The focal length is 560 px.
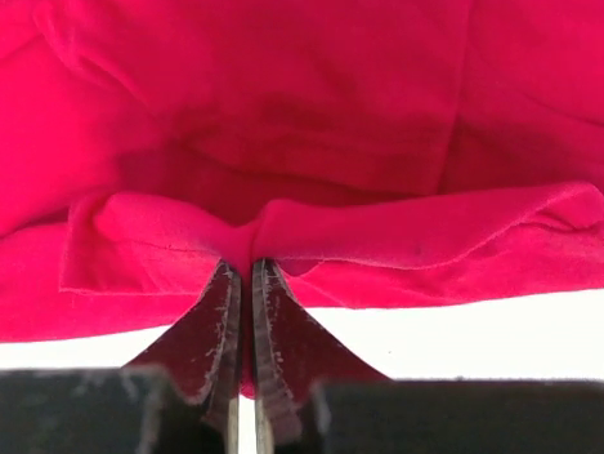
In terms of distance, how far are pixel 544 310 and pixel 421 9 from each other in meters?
0.146

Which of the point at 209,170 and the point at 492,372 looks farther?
the point at 492,372

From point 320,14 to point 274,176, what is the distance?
2.76 inches

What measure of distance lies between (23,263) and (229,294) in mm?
200

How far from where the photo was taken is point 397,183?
236 millimetres

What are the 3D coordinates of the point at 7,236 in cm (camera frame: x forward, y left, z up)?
(27.2, 15.0, -0.5)

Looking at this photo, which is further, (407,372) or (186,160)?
(407,372)

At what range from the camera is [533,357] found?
0.914 feet

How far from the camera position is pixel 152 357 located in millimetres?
81

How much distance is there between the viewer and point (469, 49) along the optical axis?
0.219 metres

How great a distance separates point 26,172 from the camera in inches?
10.21

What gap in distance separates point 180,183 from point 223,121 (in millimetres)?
35

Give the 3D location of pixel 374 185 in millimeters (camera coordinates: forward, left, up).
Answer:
(238, -30, 18)

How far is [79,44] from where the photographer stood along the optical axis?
0.230 meters

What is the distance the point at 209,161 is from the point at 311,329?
16.9cm

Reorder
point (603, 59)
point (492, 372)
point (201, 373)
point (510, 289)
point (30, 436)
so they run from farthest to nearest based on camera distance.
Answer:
point (492, 372) > point (510, 289) > point (603, 59) > point (201, 373) > point (30, 436)

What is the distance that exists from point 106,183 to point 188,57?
0.072 m

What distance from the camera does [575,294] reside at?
258 millimetres

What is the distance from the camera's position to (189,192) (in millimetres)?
250

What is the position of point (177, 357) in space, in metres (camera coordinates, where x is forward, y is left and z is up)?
(0.081, 0.018, -0.019)

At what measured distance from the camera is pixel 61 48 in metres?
0.236

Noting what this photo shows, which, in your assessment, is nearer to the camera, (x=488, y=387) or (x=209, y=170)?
(x=488, y=387)

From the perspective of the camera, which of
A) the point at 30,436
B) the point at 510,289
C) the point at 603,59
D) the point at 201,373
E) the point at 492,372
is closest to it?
the point at 30,436
